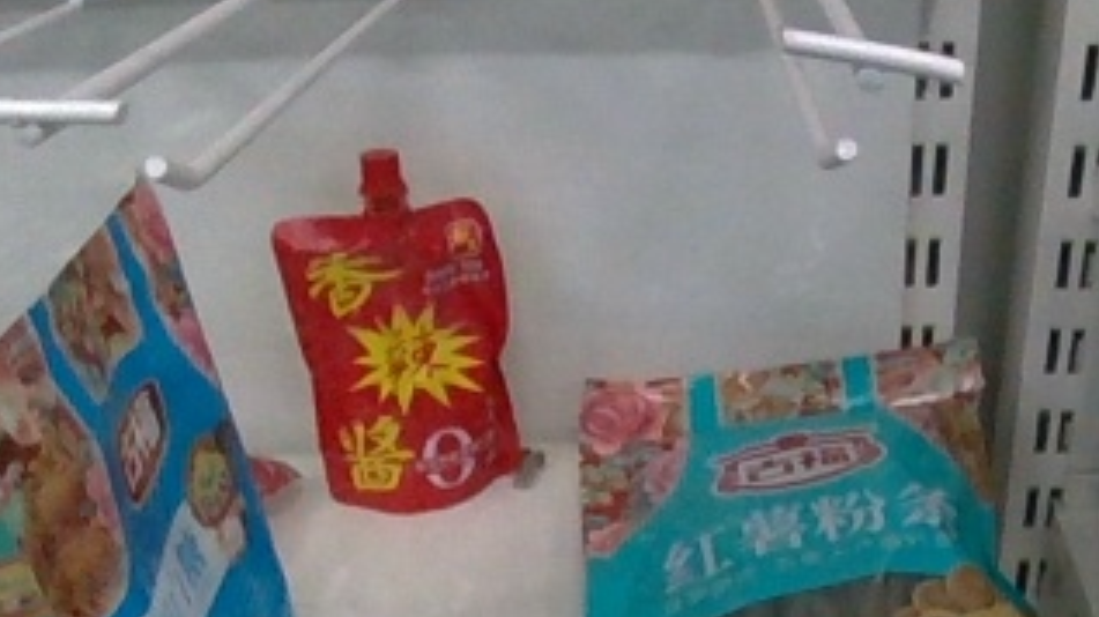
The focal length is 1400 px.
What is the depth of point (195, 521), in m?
0.44
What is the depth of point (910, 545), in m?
0.56
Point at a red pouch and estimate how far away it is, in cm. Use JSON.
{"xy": [400, 313], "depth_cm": 63.5}
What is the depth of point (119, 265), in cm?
41.7
